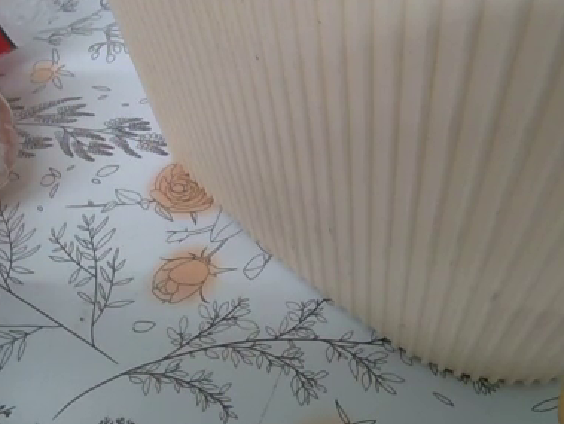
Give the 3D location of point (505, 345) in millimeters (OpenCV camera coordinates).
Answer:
(54, 32, 145)

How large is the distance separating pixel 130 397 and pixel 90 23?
19.7 cm

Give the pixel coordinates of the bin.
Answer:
(424, 69)

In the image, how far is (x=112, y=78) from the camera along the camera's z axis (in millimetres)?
260

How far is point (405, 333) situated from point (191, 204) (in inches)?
3.56

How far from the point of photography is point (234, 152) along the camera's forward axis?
0.532 feet

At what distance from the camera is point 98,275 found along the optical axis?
0.20 m

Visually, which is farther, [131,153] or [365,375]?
[131,153]

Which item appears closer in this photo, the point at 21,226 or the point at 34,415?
the point at 34,415

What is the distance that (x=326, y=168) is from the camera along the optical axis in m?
0.13

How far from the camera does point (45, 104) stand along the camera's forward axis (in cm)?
25.2

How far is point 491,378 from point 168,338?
0.308 ft

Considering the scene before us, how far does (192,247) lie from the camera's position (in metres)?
0.20

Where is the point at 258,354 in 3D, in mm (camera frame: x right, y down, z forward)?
(-7, 42, 178)

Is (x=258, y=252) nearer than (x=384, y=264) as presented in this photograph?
No

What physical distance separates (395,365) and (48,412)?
0.331ft

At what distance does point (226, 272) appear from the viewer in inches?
7.67

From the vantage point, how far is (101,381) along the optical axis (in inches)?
6.91
